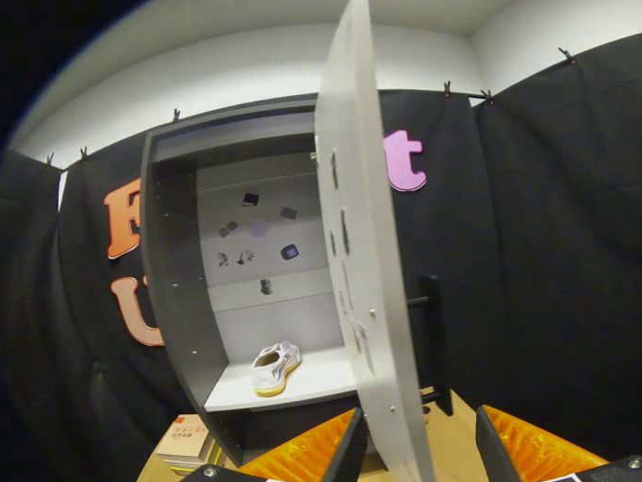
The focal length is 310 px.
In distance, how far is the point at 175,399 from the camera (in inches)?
34.20

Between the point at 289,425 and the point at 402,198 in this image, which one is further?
the point at 402,198

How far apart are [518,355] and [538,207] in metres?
0.669

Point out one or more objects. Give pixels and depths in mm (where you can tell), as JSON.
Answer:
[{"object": "yellowish sole", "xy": [272, 392], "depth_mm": 496}, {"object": "black upright bracket", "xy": [430, 337]}]

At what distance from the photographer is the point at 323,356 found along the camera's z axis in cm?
67.3

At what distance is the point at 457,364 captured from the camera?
3.027 ft

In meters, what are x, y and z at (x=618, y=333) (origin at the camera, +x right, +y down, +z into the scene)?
(0.800, 0.271, 0.504)

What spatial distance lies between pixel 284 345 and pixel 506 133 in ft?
3.889

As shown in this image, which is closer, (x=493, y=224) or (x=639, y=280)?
(x=639, y=280)

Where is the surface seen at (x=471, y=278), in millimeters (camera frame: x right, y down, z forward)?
(522, 144, 970)

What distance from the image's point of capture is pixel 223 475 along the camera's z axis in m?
0.070

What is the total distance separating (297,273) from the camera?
2.423 feet

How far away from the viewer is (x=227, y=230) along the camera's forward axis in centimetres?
74.7

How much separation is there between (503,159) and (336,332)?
3.166 ft

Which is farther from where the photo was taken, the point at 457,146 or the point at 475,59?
the point at 475,59

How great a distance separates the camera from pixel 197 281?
0.677 m

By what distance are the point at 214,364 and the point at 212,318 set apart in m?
0.129

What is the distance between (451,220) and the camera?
1015mm
